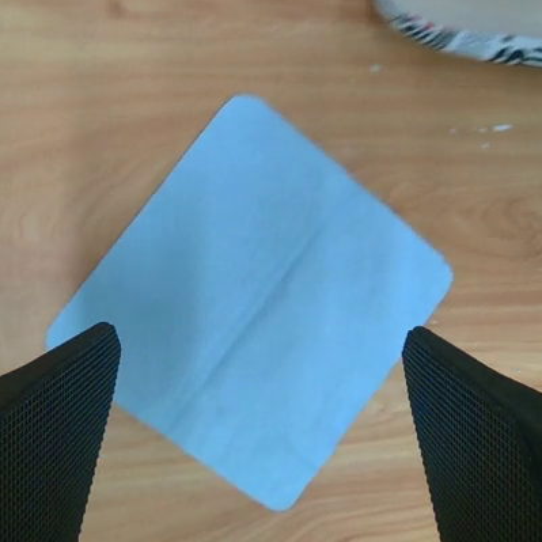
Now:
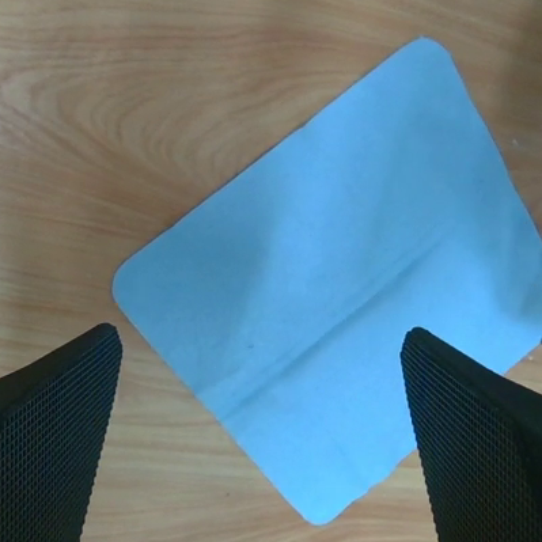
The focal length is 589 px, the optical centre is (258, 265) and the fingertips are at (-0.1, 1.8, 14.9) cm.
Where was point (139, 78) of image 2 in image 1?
[24, 189]
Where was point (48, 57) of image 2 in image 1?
out of view
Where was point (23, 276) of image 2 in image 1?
out of view
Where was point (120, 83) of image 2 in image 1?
[12, 196]
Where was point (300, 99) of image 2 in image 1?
[152, 168]
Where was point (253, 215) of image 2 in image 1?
[143, 262]
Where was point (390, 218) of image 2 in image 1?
[258, 236]
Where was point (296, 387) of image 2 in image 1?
[226, 392]
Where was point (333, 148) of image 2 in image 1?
[191, 196]
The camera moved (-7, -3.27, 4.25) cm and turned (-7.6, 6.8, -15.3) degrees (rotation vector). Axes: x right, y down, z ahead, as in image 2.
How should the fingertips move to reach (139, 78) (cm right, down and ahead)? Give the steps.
In image 1: (24, 189)
Lens distortion: small
Without the rotation = (24, 189) rotated by (7.6, -6.8, 15.3) degrees = (-28, 27)
Disparity in x = -28 − 139 = -167 px
Pixels from centre = -28 − 258 = -286 px
Depth = (focal length × move right − pixels from centre × move ahead) ÷ disparity = (589 × (-7) − (-286) × 4.25) ÷ (-167) = (-4123 − (-1215.5)) ÷ (-167) = -2907.5 ÷ (-167) = 17.4 cm
Right of the camera = (x − centre x) × depth ÷ focal length = (139 − 258) × 17.4 ÷ 589 = -3.5 cm
Down from the camera = (y − centre y) × depth ÷ focal length = (78 − 265) × 17.4 ÷ 589 = -5.5 cm
Offset = (right, down, depth) − fingertips = (-3.5, -5.5, 17.4) − (-0.1, 1.8, 14.9) = (-3.4, -7.3, 2.5) cm
Between the fingers? no
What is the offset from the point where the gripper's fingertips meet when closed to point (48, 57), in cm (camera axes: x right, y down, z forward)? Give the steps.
In image 1: out of view, so can't triangulate
Depth by eye ≈ 16.6 cm
Right of the camera = (x − centre x) × depth ÷ focal length = (48 − 258) × 16.6 ÷ 589 = -5.9 cm
Down from the camera = (y − centre y) × depth ÷ focal length = (57 − 265) × 16.6 ÷ 589 = -5.9 cm
Offset = (right, down, depth) − fingertips = (-5.9, -5.9, 16.6) − (-0.1, 1.8, 14.9) = (-5.8, -7.7, 1.7) cm
Between the fingers? no
